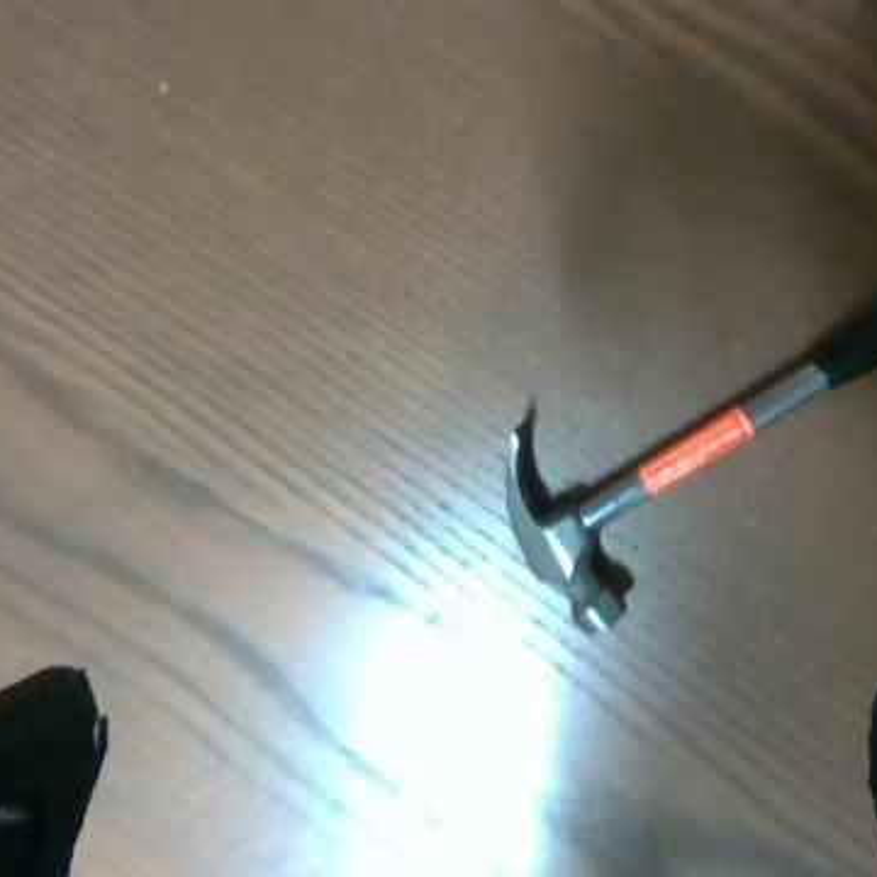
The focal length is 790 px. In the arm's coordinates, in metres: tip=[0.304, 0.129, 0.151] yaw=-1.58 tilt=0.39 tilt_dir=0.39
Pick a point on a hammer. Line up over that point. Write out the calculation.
Hammer: at (556, 522)
Going straight down, the gripper lands at: (564, 501)
Offset right in the picture ≈ -0.002 m
Offset up in the picture ≈ -0.006 m
Picture right, in the arm's axes = (cos(yaw), sin(yaw)) = (cos(-1.58), sin(-1.58)) = (-0.009, -1.000)
Picture up, in the arm's axes = (-sin(yaw), cos(yaw)) = (1.000, -0.009)
Move = offset right · picture right + offset up · picture up = -0.002 · (-0.009, -1.000) + (-0.006) · (1.000, -0.009) = (-0.006, 0.002) m
New position = tip + move = (0.304, 0.129) + (-0.006, 0.002) = (0.298, 0.131) m
Distance to move = √((-0.006)² + 0.002²) = 0.006 m
Lined up already (within 0.02 m)? 0.006 < 0.02, so yes
